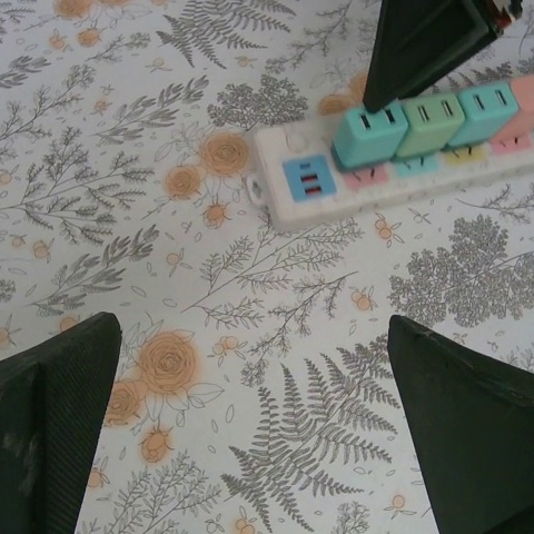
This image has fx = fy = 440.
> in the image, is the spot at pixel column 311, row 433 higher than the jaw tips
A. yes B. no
B. no
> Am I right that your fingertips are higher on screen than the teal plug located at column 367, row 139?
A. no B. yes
A. no
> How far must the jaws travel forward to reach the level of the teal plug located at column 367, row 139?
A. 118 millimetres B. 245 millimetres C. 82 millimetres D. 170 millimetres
D. 170 millimetres
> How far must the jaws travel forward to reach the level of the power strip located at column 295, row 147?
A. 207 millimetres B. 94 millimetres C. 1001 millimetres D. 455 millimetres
A. 207 millimetres
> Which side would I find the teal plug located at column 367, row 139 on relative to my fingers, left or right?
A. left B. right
B. right
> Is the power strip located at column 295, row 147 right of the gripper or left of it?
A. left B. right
B. right
